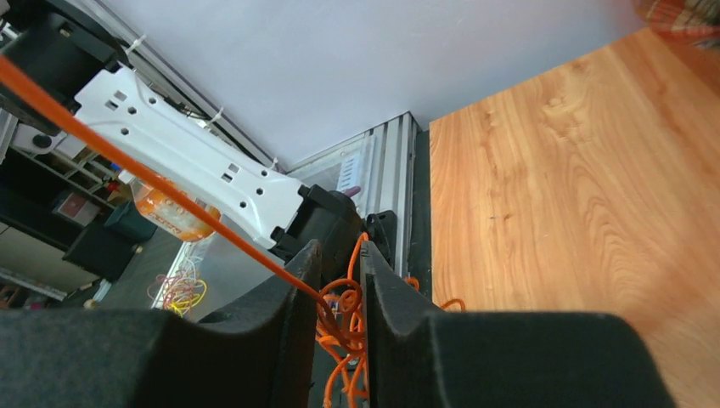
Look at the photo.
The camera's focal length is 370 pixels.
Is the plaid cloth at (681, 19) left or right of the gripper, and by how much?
Looks like 27.0 cm right.
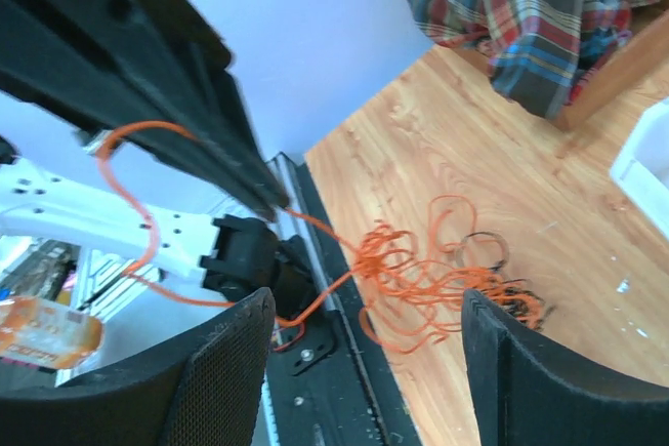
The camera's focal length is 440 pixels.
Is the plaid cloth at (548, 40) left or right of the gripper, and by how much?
Looks like 15.4 cm right.
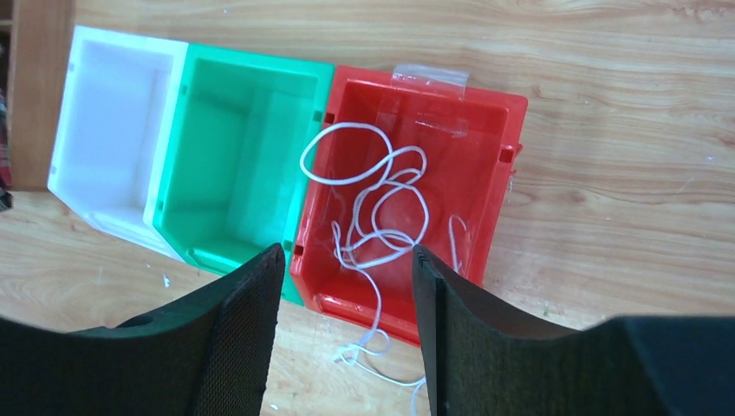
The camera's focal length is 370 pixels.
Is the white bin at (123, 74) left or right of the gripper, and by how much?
Looks like 22.4 cm left.
